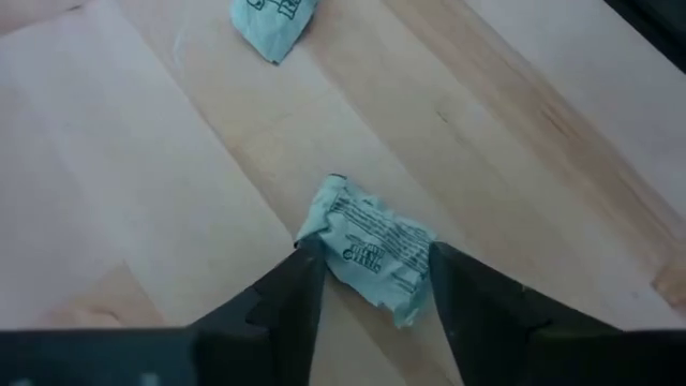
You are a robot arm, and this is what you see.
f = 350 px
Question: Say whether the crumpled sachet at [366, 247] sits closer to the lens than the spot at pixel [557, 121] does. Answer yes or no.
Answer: Yes

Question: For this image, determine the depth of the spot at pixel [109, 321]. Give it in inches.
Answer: 4 in

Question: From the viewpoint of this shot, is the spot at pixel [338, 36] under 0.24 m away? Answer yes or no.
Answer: Yes

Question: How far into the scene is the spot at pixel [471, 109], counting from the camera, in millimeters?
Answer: 135 mm

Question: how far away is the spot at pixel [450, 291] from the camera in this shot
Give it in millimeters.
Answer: 89 mm

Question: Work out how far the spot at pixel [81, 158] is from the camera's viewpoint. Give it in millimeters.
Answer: 108 mm

